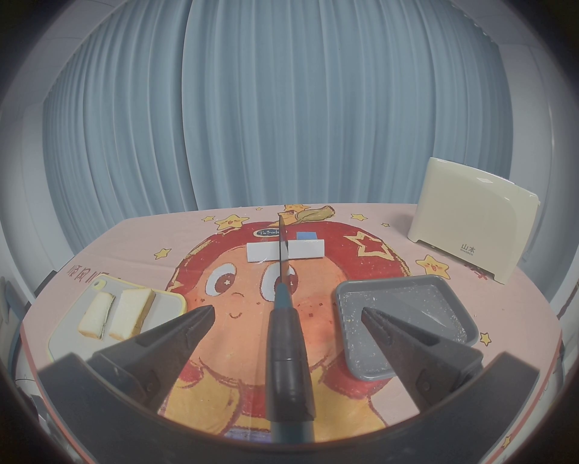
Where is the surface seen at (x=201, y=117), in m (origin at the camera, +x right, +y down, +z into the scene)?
(-0.497, -0.647, 0.693)

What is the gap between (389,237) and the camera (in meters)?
0.278

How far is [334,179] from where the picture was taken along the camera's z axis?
889mm

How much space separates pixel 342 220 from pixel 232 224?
25.3cm

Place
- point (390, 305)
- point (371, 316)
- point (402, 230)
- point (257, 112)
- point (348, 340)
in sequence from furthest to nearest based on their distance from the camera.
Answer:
point (257, 112)
point (402, 230)
point (390, 305)
point (348, 340)
point (371, 316)

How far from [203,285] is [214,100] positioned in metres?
0.954

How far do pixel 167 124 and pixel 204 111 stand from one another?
249mm

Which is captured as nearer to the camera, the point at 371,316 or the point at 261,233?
the point at 371,316

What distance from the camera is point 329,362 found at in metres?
0.109

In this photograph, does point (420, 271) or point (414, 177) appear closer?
point (420, 271)

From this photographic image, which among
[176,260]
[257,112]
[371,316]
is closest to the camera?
[371,316]

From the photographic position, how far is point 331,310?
0.156m

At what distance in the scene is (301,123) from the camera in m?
0.738

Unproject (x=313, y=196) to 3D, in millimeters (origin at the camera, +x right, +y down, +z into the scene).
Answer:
(146, -215, 941)

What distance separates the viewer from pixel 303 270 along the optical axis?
214mm

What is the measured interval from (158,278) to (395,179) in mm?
1185

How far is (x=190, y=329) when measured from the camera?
6.6cm

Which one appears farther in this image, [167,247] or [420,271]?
[167,247]

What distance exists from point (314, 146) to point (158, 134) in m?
0.965

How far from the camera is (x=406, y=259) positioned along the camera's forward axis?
21.8 cm

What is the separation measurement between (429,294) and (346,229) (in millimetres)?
193

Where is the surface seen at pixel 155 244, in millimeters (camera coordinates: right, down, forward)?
(-297, 28, 284)

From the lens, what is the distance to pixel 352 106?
2.252 ft
